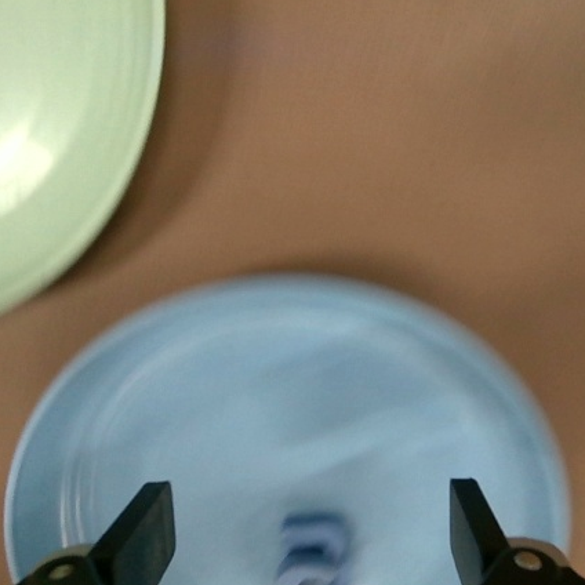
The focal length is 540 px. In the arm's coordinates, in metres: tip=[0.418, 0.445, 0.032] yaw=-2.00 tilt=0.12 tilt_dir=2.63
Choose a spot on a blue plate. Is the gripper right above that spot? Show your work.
Blue plate: at (282, 396)
Spot straight below the gripper: (318, 444)
Offset right in the picture ≈ -0.012 m
Offset up in the picture ≈ 0.019 m
Picture right, in the arm's axes = (cos(yaw), sin(yaw)) = (cos(-2.00), sin(-2.00)) = (-0.416, -0.909)
Picture up, in the arm's axes = (-sin(yaw), cos(yaw)) = (0.909, -0.416)
Move = offset right * picture right + offset up * picture up = -0.012 * (-0.416, -0.909) + 0.019 * (0.909, -0.416) = (0.022, 0.003) m
Target = tip + move = (0.418, 0.445) + (0.022, 0.003) = (0.440, 0.448) m
Length of the move = sqrt(0.022^2 + 0.003^2) = 0.022 m
Lined up (within 0.02 m)? 0.022 >= 0.02, so no
